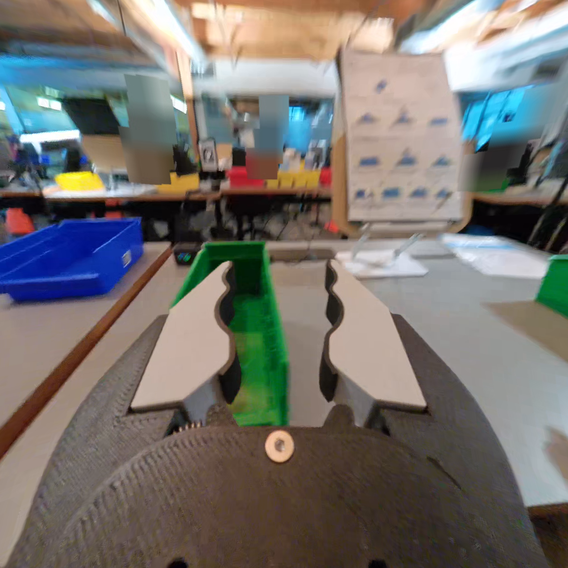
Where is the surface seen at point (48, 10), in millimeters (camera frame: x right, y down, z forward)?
(-4176, -4852, 4223)

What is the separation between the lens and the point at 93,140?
1.56 metres

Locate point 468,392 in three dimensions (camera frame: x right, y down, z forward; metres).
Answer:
(0.050, 0.030, 0.065)

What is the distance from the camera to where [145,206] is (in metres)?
1.88

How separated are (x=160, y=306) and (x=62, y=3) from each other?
22.897 ft

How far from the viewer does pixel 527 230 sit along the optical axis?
2861mm

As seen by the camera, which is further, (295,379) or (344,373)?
(295,379)

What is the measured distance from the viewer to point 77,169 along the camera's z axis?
2.39m

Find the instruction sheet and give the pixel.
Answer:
(399, 138)

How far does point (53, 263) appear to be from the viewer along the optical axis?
0.63 metres

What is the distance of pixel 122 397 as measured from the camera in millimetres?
63

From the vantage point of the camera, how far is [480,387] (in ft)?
1.12

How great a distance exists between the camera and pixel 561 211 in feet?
7.25

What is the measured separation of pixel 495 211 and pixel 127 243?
293.8 centimetres

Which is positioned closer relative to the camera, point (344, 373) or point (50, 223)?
point (344, 373)

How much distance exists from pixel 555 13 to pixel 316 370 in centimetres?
730.0

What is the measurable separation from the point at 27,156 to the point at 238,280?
2032 mm

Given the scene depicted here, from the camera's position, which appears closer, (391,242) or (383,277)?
(383,277)
